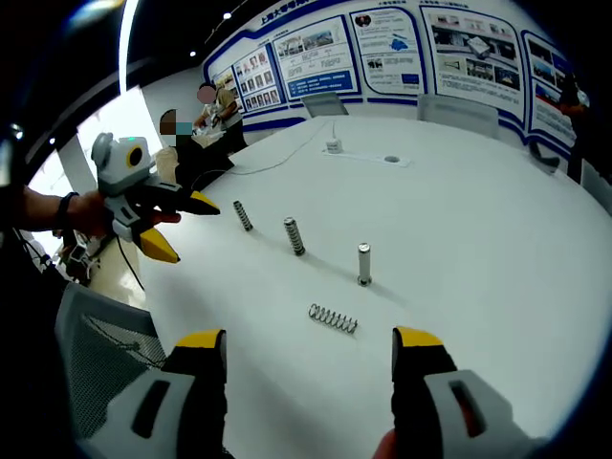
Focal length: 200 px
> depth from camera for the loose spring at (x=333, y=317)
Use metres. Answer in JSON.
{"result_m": 0.191}
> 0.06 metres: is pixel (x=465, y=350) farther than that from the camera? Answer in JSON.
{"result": true}
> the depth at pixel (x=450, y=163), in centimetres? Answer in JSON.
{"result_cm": 39.2}
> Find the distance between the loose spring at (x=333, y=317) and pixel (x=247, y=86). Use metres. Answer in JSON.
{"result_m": 3.863}
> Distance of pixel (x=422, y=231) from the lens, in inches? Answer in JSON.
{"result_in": 10.2}
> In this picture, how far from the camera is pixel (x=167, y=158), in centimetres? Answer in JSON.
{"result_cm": 84.9}
